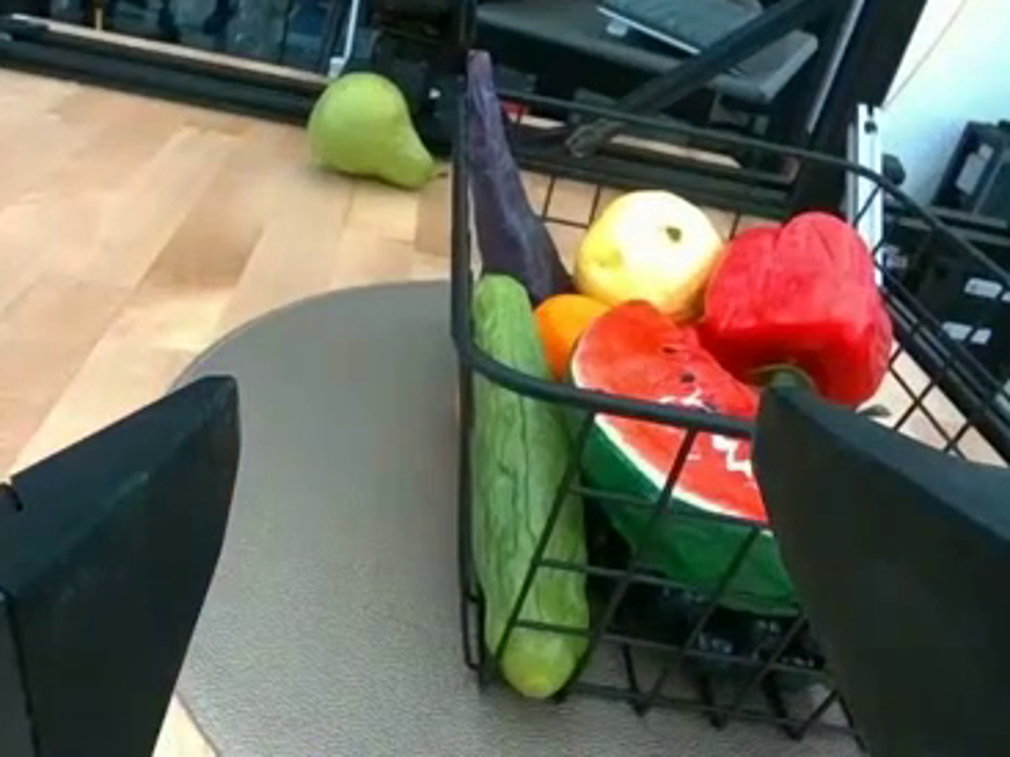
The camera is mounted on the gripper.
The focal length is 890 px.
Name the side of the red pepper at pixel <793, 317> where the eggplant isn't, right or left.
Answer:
right
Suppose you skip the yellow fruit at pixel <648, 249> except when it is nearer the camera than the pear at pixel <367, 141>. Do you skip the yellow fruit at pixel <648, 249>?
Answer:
no
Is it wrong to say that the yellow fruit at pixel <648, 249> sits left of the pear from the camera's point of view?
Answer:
yes
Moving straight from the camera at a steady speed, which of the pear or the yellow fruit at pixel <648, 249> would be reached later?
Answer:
the pear
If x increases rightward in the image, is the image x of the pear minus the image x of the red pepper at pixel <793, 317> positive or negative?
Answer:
negative
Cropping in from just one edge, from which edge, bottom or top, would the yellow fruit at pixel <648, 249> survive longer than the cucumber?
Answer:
bottom
